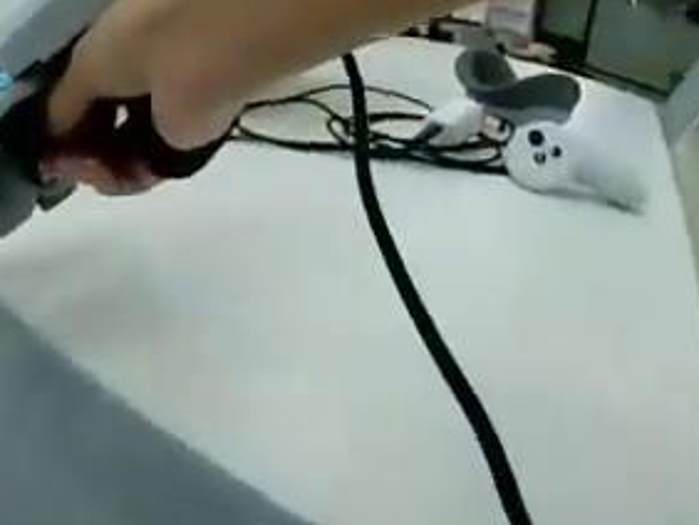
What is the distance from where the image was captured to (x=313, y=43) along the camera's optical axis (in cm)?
14.6

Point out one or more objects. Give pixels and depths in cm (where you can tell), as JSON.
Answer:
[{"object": "black cable", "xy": [427, 340]}, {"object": "bare white table", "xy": [588, 365], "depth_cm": 23.4}]

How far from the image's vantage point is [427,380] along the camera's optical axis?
8.44 inches

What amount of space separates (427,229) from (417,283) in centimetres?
7.0

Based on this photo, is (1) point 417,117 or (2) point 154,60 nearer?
(2) point 154,60

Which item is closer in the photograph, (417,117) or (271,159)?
(271,159)

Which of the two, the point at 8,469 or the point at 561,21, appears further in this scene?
the point at 561,21

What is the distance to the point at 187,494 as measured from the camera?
0.505ft

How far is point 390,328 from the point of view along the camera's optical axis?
0.24m

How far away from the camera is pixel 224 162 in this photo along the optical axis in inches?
16.27

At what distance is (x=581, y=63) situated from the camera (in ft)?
18.08

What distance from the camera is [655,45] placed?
4.96 meters

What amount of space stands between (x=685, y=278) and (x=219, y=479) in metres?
0.34

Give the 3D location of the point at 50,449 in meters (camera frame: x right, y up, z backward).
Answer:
(-0.109, -0.064, -0.160)

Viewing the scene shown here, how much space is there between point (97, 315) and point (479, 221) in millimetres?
254

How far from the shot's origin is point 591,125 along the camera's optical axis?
0.74 meters

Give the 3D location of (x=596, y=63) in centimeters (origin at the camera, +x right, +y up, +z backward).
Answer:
(283.0, 241.8, -538.0)

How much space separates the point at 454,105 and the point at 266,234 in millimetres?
277
